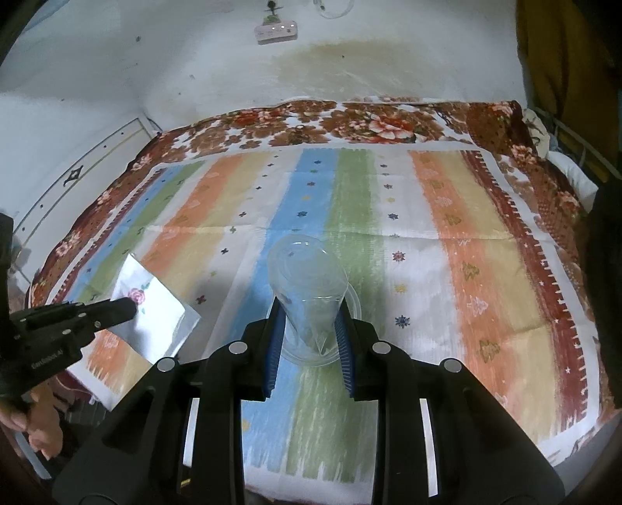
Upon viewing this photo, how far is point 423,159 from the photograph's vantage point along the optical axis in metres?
0.630

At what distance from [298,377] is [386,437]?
0.270 metres

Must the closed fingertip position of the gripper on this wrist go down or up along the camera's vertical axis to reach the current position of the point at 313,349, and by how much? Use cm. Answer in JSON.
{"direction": "down", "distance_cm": 2.9}

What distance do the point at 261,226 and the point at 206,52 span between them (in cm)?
105.9

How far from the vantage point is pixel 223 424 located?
0.046 m

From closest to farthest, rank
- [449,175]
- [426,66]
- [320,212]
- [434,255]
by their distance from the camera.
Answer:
[434,255] → [320,212] → [449,175] → [426,66]

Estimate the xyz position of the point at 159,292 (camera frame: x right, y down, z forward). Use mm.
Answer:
(-115, 36, 156)

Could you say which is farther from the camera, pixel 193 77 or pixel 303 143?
pixel 193 77

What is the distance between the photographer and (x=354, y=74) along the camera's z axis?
0.831m

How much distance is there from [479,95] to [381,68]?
0.472 meters

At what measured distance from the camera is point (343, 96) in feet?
3.002

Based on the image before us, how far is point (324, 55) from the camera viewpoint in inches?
31.08

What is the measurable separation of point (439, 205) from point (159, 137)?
146.4cm

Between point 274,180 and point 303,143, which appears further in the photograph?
point 303,143

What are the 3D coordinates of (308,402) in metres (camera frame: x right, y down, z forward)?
(-0.001, 0.194, 0.251)

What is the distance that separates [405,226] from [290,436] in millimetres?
411

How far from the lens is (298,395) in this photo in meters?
0.258

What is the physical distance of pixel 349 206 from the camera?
0.509m

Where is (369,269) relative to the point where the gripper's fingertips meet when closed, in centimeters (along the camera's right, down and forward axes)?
(10.0, 0.2, 25.9)

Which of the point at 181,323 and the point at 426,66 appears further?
the point at 426,66

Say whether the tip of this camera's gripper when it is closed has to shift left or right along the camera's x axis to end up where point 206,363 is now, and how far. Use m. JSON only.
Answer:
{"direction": "left", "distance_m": 0.036}

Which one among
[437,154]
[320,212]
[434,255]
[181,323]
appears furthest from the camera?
[437,154]

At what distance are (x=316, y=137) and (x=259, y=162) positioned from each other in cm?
23.8

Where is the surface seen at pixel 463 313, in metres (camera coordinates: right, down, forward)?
(0.237, 0.104, 0.299)

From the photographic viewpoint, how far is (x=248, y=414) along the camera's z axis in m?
0.241

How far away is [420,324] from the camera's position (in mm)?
306

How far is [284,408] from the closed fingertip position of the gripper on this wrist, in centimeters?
20.6
